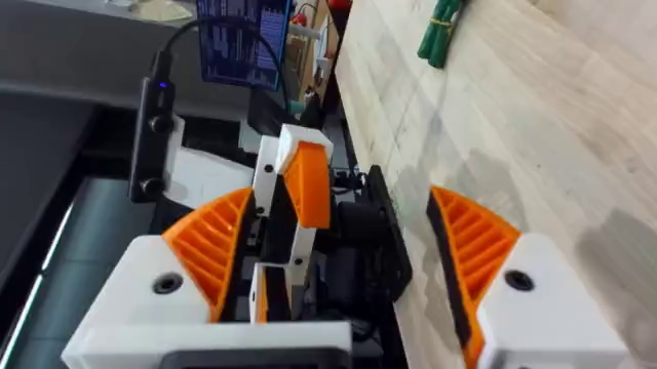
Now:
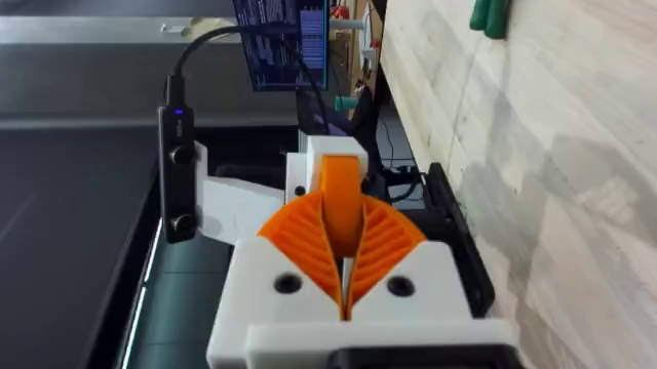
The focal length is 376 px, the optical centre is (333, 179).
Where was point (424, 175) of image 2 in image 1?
[364, 175]
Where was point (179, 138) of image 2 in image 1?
[159, 109]
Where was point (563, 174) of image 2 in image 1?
[472, 178]
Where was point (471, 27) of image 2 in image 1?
[418, 55]
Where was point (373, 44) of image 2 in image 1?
[327, 55]
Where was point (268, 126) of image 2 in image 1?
[210, 118]
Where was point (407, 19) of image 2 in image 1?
[364, 39]
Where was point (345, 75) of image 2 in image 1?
[295, 79]
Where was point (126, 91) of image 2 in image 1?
[56, 58]
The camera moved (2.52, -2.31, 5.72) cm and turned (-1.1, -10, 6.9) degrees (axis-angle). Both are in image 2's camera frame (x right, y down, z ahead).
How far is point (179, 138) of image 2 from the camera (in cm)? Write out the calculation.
Match in image 1: (159, 109)
Lens distortion: small
Corrected for the turn = (159, 109) rotated by (1.1, 10, -6.9) degrees = (226, 123)
Parallax in x = 226 − 179 = 47 px
Pixels from centre = 226 − 333 = -107 px
Depth = (focal length × move right − pixels from centre × move ahead) ÷ parallax = (376 × 2.52 − (-107) × 5.72) ÷ 47 = (947.52 − (-612.04)) ÷ 47 = 1559.56 ÷ 47 = 33.2 cm
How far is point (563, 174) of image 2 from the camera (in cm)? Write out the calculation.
Match in image 1: (472, 178)
Lens distortion: small
Corrected for the turn = (472, 178) rotated by (1.1, 10, -6.9) degrees = (551, 148)
Parallax in y = 148 − 174 = -26 px
Pixels from centre = 148 − 179 = -31 px
Depth = (focal length × move down − pixels from centre × move ahead) ÷ parallax = (376 × (-2.31) − (-31) × 5.72) ÷ (-26) = (-868.56 − (-177.32)) ÷ (-26) = -691.24 ÷ (-26) = 26.6 cm
